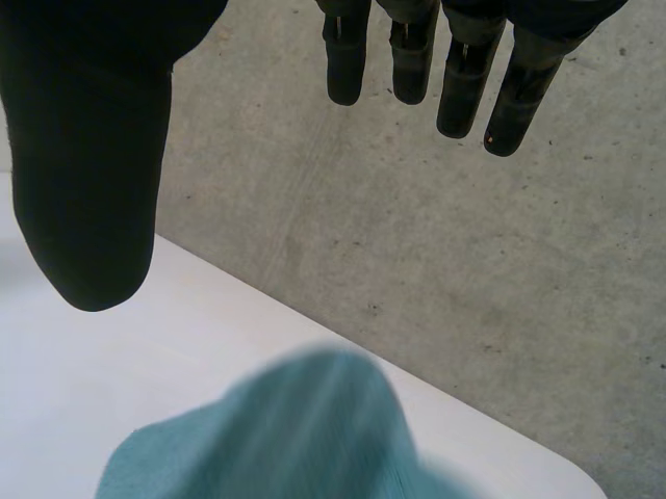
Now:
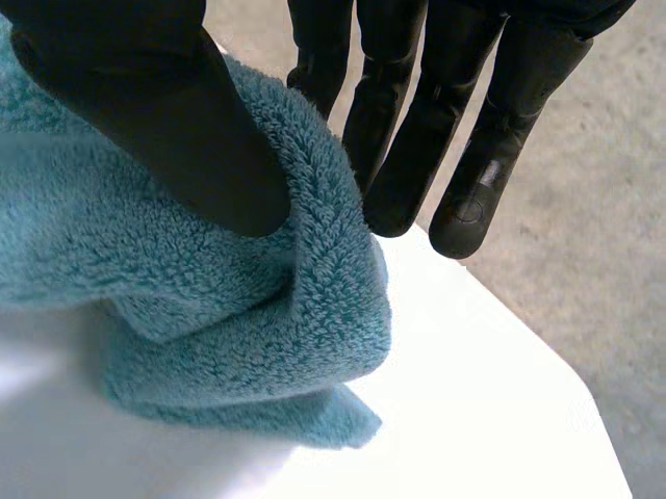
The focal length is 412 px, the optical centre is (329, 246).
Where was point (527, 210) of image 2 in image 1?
[483, 330]
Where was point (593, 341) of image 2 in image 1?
[585, 433]
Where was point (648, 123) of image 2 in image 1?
[552, 239]
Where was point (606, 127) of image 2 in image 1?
[521, 249]
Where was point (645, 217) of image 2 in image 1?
[582, 314]
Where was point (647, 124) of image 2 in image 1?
[552, 240]
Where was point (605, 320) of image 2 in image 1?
[586, 412]
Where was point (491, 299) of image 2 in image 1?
[480, 419]
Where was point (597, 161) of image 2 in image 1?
[525, 277]
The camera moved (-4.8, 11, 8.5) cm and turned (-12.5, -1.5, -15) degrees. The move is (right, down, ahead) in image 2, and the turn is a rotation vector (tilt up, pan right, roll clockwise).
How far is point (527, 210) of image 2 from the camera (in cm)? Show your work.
Same point in image 1: (483, 330)
Lens distortion: small
With the camera's turn undone = (483, 330) rotated by (12.5, 1.5, 15) degrees = (475, 278)
Disparity in y = 278 - 210 = 68 px
Pixels from centre = 278 - 246 = 32 px
Depth = (focal length × move down - pixels from centre × move ahead) / disparity = (412 × 11 - 32 × 8.5) / 68 = (4532 - 272) / 68 = 4260 / 68 = 62.6 cm
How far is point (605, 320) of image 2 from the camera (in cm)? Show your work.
Same point in image 1: (586, 412)
Lens distortion: small
With the camera's turn undone = (586, 412) rotated by (12.5, 1.5, 15) degrees = (543, 374)
Disparity in x = 543 - 605 = -62 px
Pixels from centre = 543 - 329 = 214 px
Depth = (focal length × move right - pixels from centre × move ahead) / disparity = (412 × (-4.8) - 214 × 8.5) / (-62) = (-1977.6 - 1819) / (-62) = -3796.6 / (-62) = 61.2 cm
